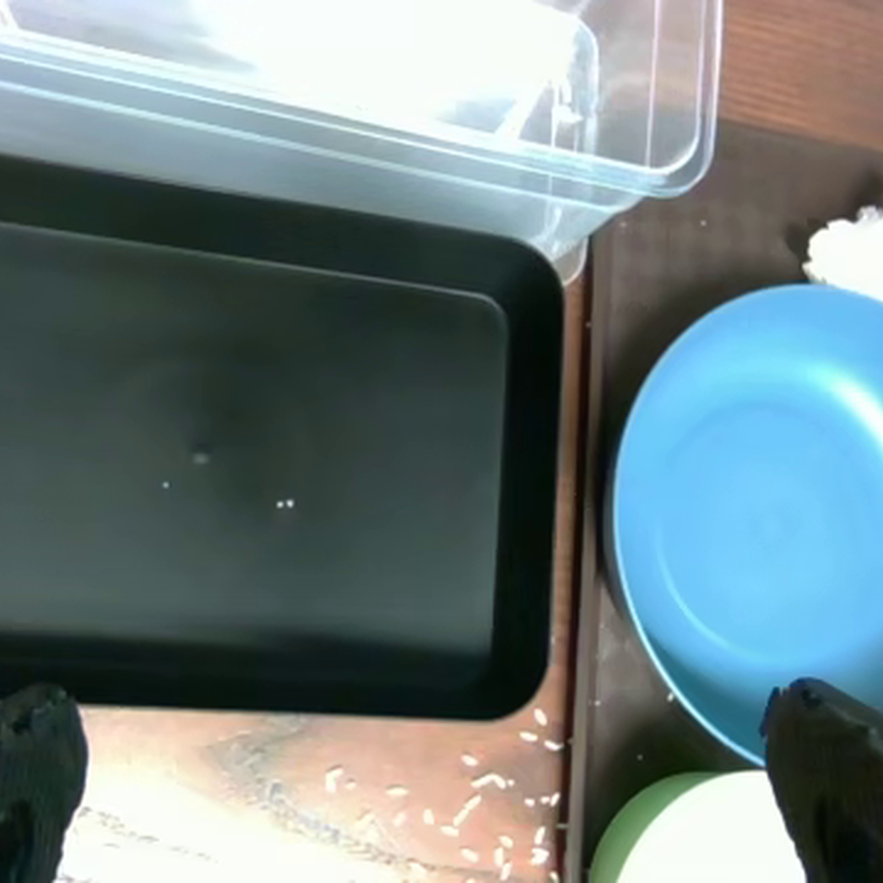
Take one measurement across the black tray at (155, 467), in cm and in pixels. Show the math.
Actual size ≈ 19.4 cm
Edges: (130, 702), (152, 183)
Apparent size = sqrt((152 - 130)^2 + (702 - 183)^2) = 519 px
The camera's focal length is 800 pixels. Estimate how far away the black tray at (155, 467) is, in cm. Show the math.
Depth = focal length * actual size / apparent size = 800 * 19.4 / 519 = 29.9 cm
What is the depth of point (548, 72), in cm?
37.6
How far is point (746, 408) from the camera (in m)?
0.37
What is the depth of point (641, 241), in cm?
37.4
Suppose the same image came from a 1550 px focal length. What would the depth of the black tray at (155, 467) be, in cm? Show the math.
Depth = focal length * actual size / apparent size = 1550 * 19.4 / 519 = 57.9 cm
